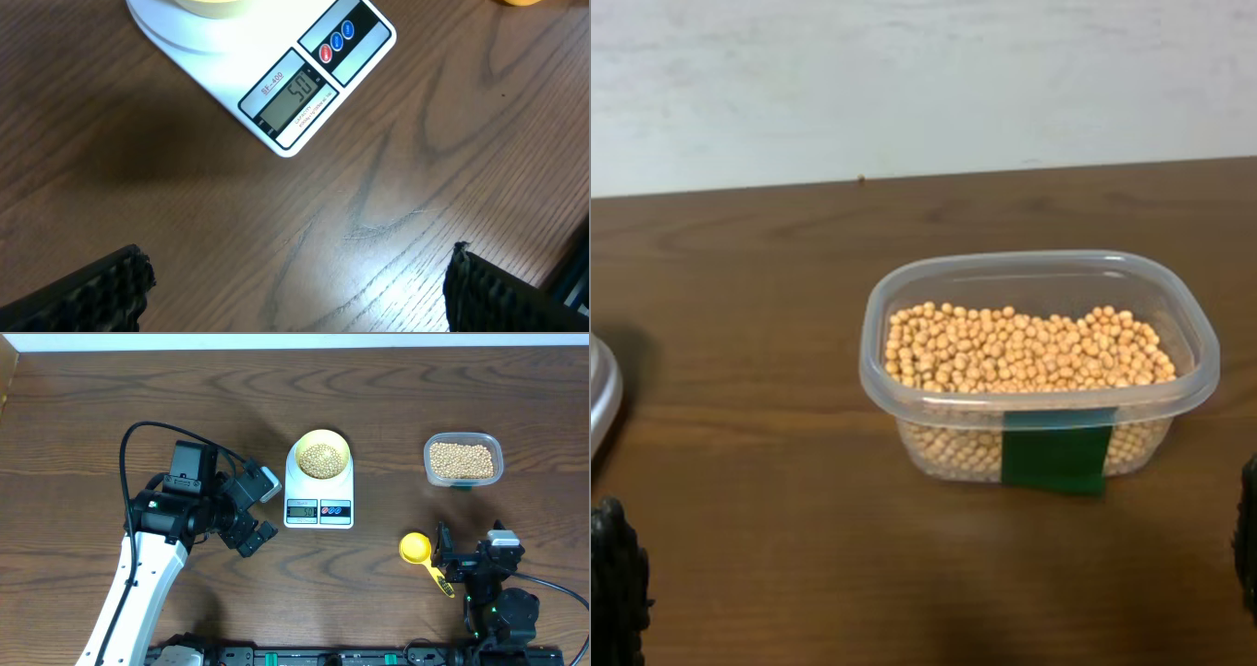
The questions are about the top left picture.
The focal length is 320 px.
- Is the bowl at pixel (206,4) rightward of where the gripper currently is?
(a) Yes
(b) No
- b
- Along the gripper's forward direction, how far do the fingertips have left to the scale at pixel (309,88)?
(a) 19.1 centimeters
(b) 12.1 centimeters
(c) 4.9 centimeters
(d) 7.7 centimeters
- a
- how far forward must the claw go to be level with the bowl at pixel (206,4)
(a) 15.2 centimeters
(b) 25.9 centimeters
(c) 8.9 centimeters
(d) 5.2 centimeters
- a
